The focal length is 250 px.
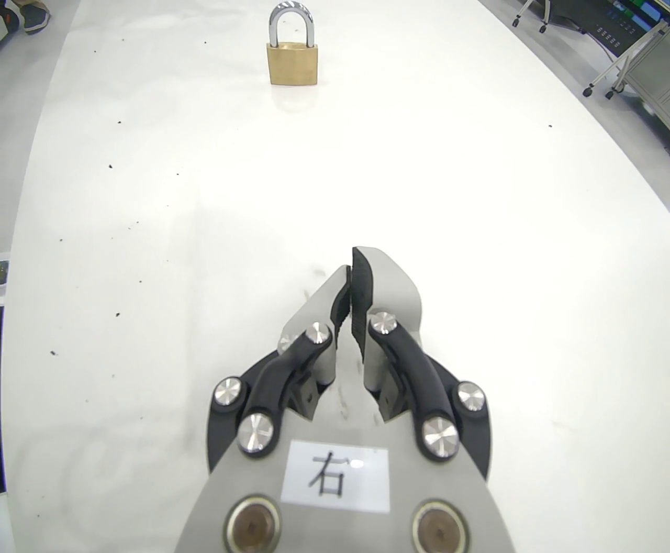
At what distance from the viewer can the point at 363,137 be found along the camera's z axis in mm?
217

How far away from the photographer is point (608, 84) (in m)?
1.956

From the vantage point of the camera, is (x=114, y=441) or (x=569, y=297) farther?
(x=569, y=297)

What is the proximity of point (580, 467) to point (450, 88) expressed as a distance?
33.4cm

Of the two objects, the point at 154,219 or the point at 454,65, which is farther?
the point at 454,65

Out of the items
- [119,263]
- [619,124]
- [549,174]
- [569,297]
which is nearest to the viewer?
[119,263]

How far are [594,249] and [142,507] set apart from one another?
1.145ft

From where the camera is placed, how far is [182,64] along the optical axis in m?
0.232

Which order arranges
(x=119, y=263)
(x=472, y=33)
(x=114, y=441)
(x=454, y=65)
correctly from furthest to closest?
(x=472, y=33)
(x=454, y=65)
(x=119, y=263)
(x=114, y=441)

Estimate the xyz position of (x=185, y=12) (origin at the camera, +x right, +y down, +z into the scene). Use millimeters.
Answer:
(-194, -302, 273)

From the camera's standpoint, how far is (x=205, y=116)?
0.680 ft

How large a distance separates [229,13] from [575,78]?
9.200ft

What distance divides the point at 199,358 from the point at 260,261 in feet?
0.217

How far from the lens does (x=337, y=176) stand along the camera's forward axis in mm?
197

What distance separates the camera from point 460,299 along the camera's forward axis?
169 mm

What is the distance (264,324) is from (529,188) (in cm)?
24.5

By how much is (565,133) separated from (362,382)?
33.2 cm

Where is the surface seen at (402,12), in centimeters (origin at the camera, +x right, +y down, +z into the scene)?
(7.7, -33.6, 32.1)

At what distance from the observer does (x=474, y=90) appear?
0.882ft

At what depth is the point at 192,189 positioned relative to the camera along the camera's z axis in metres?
0.178

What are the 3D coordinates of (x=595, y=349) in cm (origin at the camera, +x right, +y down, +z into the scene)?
(17.5, 6.1, 16.8)

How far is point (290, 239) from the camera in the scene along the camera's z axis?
17.0 cm
